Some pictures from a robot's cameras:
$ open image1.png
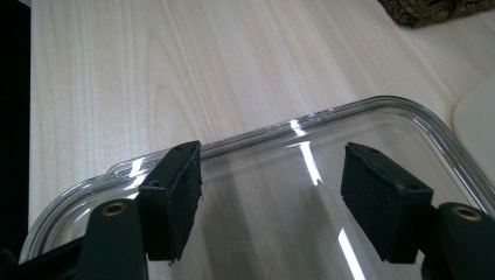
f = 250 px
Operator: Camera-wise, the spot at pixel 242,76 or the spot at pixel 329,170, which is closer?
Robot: The spot at pixel 329,170.
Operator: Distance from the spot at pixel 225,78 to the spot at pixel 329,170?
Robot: ~3.0 inches.
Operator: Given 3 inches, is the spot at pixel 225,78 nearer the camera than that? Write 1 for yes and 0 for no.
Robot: 0
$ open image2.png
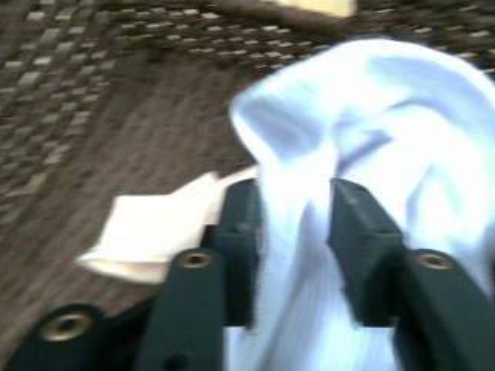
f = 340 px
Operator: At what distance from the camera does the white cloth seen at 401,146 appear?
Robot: ~4.4 inches.
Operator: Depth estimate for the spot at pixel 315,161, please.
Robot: ~4.4 inches.
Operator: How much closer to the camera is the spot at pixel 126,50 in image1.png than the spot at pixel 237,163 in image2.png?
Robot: 2.4 inches.
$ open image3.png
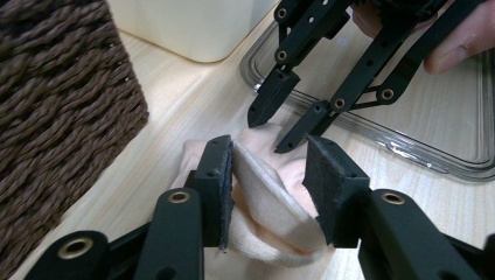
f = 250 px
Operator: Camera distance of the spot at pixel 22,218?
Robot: ~4.6 inches.
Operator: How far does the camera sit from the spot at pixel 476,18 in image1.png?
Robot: ~6.8 inches.
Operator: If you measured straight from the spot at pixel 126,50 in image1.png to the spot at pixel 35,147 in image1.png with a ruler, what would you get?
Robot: ~2.8 inches.
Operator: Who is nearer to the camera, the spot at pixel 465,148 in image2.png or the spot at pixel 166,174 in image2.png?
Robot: The spot at pixel 465,148 in image2.png.
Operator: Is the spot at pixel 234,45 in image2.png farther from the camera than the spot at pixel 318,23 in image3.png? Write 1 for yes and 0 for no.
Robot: 1
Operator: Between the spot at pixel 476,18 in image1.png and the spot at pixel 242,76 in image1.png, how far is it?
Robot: ~6.6 inches.
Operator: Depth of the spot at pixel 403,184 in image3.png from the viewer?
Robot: ~6.5 inches.
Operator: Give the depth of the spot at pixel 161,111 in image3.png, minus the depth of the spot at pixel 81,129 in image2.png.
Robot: -2.4 inches.
